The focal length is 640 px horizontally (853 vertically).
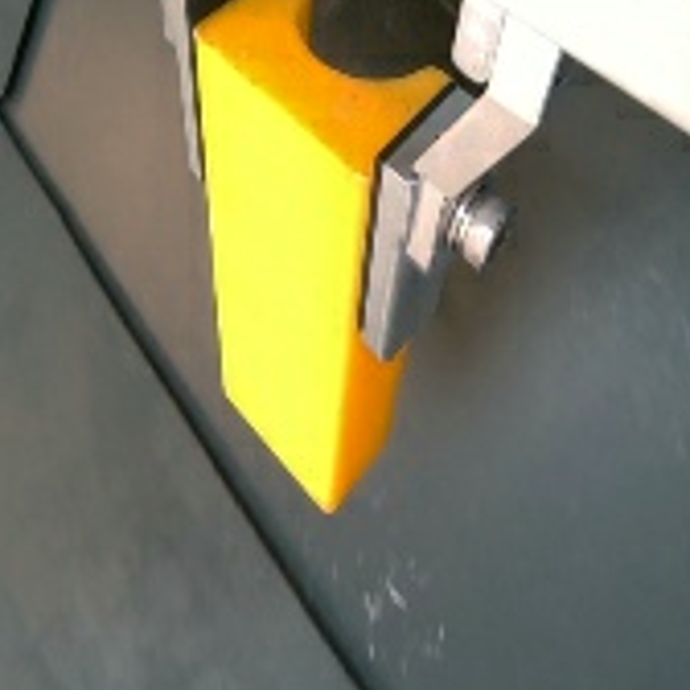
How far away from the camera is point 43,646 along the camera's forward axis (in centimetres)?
32.3

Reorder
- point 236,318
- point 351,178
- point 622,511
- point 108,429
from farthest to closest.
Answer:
point 108,429, point 622,511, point 236,318, point 351,178

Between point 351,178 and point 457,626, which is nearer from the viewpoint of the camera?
point 351,178

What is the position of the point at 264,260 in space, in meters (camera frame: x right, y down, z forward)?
(-0.018, -0.014, 0.146)

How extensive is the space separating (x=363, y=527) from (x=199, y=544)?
9.1 cm

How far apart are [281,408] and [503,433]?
148 millimetres

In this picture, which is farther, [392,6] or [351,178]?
[392,6]

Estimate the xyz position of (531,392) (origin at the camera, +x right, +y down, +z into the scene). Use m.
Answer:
(0.080, 0.015, 0.287)

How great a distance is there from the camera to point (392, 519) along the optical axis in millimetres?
324

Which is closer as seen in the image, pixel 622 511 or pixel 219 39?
pixel 219 39

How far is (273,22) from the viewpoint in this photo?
129mm

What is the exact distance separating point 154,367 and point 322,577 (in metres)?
0.14

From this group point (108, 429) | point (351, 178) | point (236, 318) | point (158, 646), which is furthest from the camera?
point (108, 429)

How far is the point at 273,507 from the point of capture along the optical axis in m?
0.36

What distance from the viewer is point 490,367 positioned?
0.29 metres

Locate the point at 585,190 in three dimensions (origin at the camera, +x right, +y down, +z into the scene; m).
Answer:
(0.096, -0.047, 0.270)

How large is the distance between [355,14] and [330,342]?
18.8 centimetres

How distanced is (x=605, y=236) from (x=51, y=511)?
0.981 feet

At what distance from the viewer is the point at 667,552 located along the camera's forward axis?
0.881ft

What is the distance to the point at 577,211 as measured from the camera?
272 mm

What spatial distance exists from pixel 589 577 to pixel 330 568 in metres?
0.13

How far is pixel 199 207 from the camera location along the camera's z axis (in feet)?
1.19

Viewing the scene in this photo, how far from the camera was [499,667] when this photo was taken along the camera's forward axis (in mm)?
305
